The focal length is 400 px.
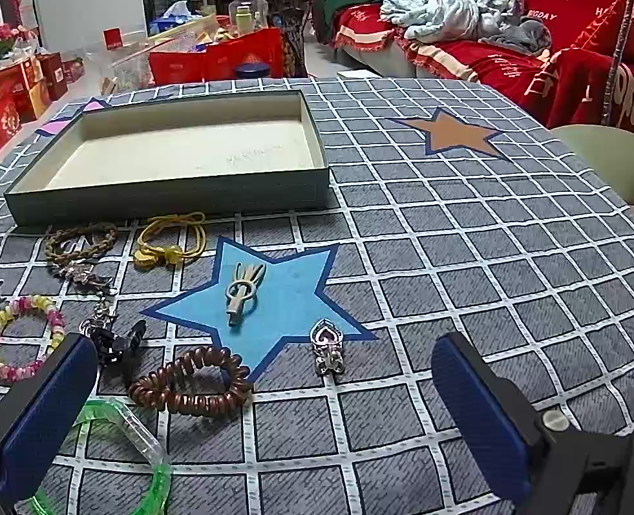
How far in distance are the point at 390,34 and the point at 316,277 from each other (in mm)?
1827

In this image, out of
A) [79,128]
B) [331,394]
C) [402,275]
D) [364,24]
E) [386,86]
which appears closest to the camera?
[331,394]

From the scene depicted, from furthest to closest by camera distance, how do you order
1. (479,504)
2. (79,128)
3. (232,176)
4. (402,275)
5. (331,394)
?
(79,128) → (232,176) → (402,275) → (331,394) → (479,504)

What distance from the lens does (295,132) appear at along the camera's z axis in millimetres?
434

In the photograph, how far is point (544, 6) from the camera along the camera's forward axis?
1.334m

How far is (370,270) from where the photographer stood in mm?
269

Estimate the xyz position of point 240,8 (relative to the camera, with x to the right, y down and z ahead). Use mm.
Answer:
(-233, -829, 1123)

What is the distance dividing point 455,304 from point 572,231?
16.4 cm

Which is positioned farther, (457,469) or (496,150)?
(496,150)

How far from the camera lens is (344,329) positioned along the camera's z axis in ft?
0.754

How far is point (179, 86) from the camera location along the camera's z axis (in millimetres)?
578

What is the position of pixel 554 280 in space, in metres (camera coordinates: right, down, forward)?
(0.180, 0.021, 0.261)

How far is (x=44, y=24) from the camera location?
3.292 meters

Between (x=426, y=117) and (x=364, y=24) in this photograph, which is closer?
(x=426, y=117)

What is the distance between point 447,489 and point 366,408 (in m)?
0.060

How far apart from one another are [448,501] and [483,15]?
180.1 centimetres

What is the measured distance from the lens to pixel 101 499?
140mm

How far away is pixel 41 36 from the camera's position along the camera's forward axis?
3355mm

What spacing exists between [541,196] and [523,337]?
0.624 feet

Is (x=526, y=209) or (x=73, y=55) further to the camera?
(x=73, y=55)

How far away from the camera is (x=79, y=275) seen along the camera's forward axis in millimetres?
248

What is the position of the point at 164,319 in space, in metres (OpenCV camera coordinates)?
(-0.092, 0.039, 0.228)

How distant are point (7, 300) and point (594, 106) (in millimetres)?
1105
